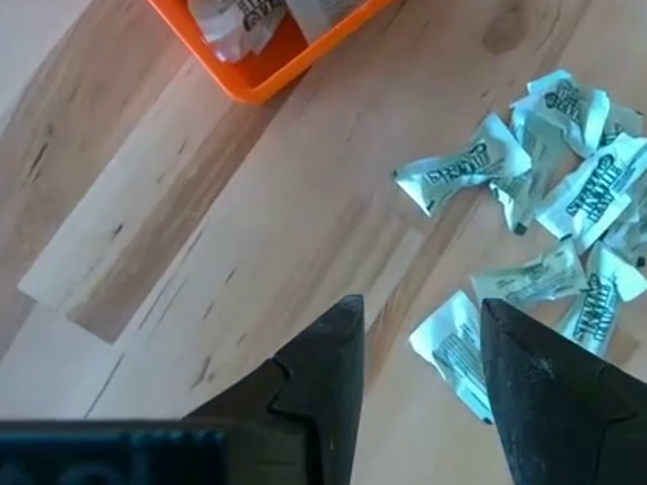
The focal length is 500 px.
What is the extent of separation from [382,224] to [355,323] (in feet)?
0.460

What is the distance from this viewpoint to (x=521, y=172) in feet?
0.739

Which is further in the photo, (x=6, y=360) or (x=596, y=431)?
(x=6, y=360)

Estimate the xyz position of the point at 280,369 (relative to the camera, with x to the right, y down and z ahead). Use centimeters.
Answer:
(-0.6, 1.8, 7.3)

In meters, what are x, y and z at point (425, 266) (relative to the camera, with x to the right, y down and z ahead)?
(0.048, 0.011, 0.230)

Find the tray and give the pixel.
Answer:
(250, 78)

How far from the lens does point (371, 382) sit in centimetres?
22.7

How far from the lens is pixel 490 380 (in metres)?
0.097

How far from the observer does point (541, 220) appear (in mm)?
233

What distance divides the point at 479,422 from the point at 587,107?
0.161m

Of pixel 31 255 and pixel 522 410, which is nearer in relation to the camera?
pixel 522 410

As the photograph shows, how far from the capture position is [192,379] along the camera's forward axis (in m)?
0.221

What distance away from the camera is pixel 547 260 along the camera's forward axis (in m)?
0.230

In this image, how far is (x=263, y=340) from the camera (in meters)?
0.224

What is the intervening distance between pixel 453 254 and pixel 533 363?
0.523 ft

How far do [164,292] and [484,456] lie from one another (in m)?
0.165

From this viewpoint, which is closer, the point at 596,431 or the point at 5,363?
the point at 596,431

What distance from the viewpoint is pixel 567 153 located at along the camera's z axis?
0.764ft
